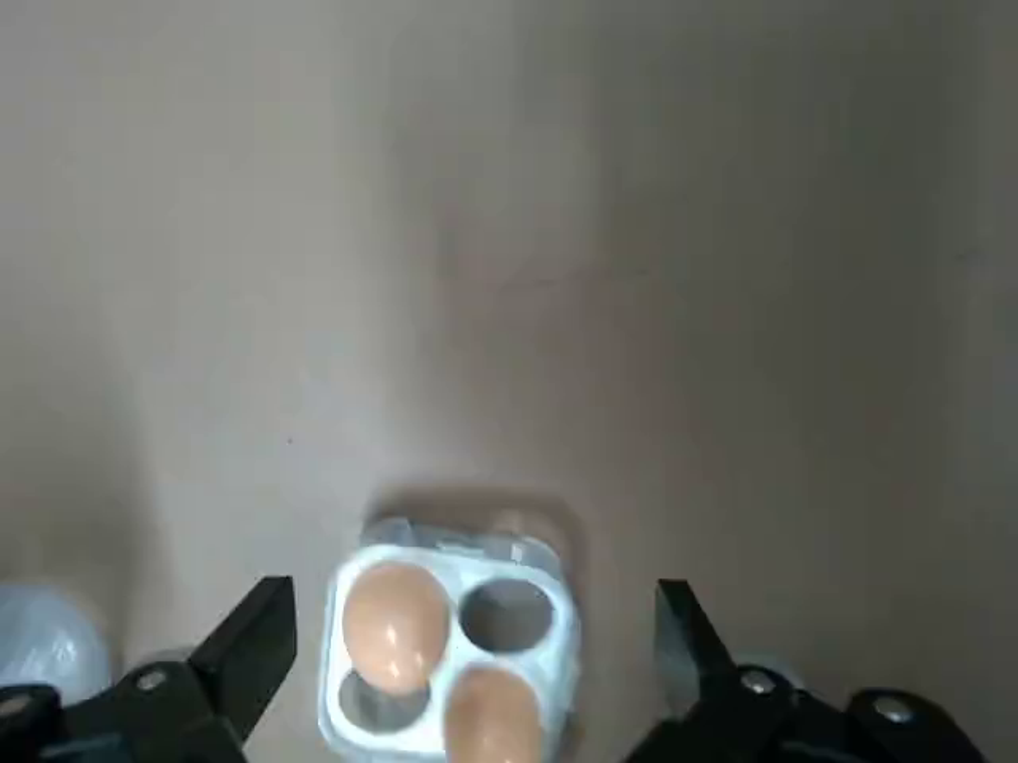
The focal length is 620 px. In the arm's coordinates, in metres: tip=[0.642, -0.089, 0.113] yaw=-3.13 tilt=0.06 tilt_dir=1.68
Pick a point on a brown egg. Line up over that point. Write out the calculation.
Brown egg: at (398, 608)
Going straight down, the gripper lands at: (496, 454)
Error right in the image: about -0.037 m
Error up in the image: about -0.048 m
Image right, in the arm's axes = (cos(yaw), sin(yaw)) = (cos(-3.13), sin(-3.13)) = (-1.000, -0.012)
Image up, in the arm's axes = (-sin(yaw), cos(yaw)) = (0.012, -1.000)
Move = error right * image right + error up * image up = -0.037 * (-1.000, -0.012) + (-0.048) * (0.012, -1.000) = (0.036, 0.048) m
Target = tip + move = (0.642, -0.089) + (0.036, 0.048) = (0.678, -0.041) m
Distance to move = sqrt(0.036^2 + 0.048^2) = 0.060 m
Lined up already (within 0.02 m)? 0.060 >= 0.02, so no
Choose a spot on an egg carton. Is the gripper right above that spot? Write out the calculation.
Egg carton: at (366, 724)
Going straight down, the gripper lands at: (496, 454)
Error right in the image: about -0.057 m
Error up in the image: about -0.112 m
Image right, in the arm's axes = (cos(yaw), sin(yaw)) = (cos(-3.13), sin(-3.13)) = (-1.000, -0.012)
Image up, in the arm's axes = (-sin(yaw), cos(yaw)) = (0.012, -1.000)
Move = error right * image right + error up * image up = -0.057 * (-1.000, -0.012) + (-0.112) * (0.012, -1.000) = (0.056, 0.113) m
Target = tip + move = (0.642, -0.089) + (0.056, 0.113) = (0.698, 0.024) m
Distance to move = sqrt(0.056^2 + 0.113^2) = 0.126 m
Lined up (within 0.02 m)? 0.126 >= 0.02, so no
